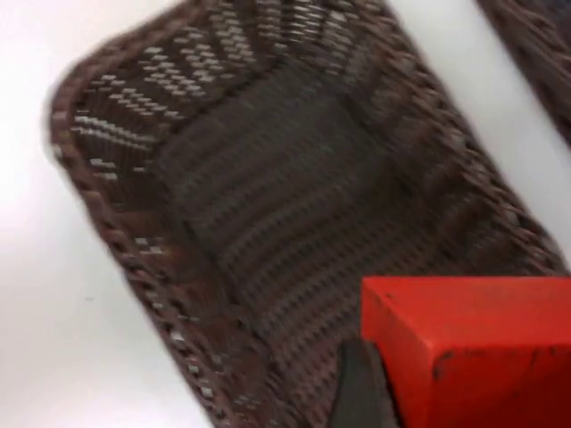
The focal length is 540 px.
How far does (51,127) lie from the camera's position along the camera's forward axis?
28.5 cm

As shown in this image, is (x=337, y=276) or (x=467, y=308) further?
(x=337, y=276)

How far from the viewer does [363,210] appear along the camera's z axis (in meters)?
0.327

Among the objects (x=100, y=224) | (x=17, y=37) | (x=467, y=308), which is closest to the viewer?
(x=467, y=308)

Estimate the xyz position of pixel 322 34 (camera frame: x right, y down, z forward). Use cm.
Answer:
(2.3, -11.6, 32.5)

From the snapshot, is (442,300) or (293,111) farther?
(293,111)

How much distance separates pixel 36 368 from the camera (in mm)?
329

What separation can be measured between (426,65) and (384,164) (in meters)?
0.066

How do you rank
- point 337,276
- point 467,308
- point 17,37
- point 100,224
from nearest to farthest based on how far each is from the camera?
point 467,308 < point 100,224 < point 337,276 < point 17,37

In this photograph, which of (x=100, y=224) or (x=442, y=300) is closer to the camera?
(x=442, y=300)

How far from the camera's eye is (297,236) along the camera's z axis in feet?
1.070

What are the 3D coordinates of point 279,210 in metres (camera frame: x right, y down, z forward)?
(-0.003, -0.011, 0.328)

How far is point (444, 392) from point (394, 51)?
24.4 centimetres

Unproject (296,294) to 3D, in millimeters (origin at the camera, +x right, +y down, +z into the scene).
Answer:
(7, 39, 322)

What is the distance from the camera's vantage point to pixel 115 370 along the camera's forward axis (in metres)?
0.329

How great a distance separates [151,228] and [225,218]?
0.155 ft

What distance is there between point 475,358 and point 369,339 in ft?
0.128

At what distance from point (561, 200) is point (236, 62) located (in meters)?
0.216

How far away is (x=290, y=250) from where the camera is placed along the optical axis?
32.5 centimetres

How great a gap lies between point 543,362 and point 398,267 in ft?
0.805

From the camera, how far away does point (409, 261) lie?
324 mm

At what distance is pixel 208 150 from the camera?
33.2 centimetres

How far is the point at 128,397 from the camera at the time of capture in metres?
0.327
